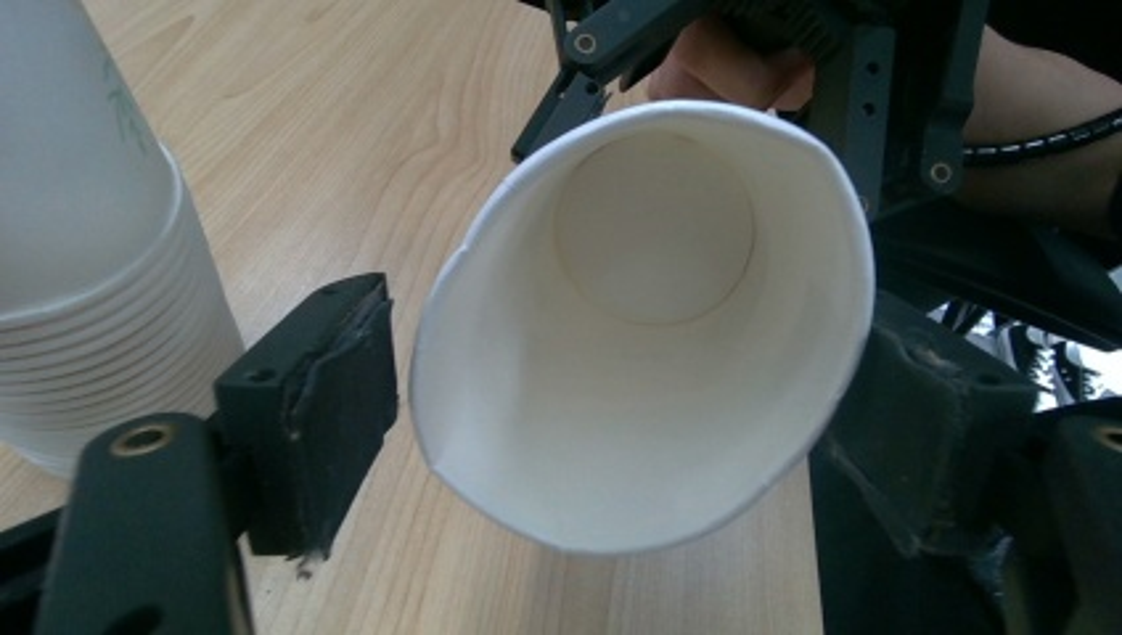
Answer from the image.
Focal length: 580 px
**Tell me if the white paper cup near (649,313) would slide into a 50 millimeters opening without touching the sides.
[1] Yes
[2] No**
2

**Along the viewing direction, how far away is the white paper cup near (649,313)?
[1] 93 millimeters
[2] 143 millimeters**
2

